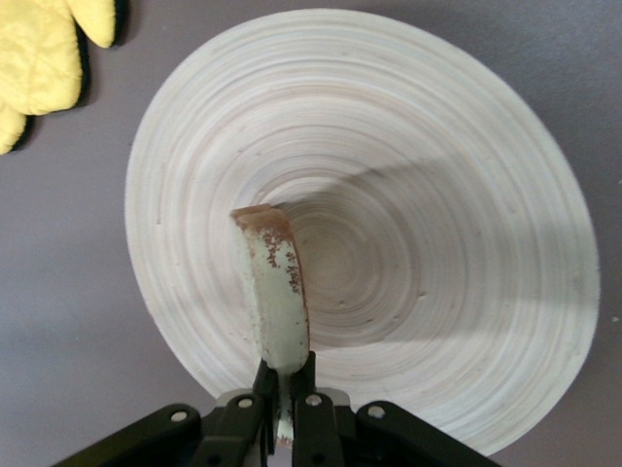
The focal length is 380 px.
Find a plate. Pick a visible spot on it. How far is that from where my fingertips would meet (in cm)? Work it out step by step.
Where the fingertips would meet: pixel (288, 372), depth ≈ 16.4 cm
Plate: pixel (438, 194), depth ≈ 21.0 cm
Forward = object depth - fingertip depth = 21.0 - 16.4 = 4.6 cm
Right of the fingertips ≈ 8.1 cm
Down from the fingertips ≈ -8.3 cm
Distance = sqrt(forward^2 + right^2 + down^2) = sqrt(4.6^2 + 8.1^2 + (-8.3)^2) = 12.5 cm
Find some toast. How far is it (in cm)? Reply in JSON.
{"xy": [276, 292], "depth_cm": 13.3}
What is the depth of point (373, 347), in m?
0.27
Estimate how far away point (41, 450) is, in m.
0.60
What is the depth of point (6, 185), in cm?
39.7
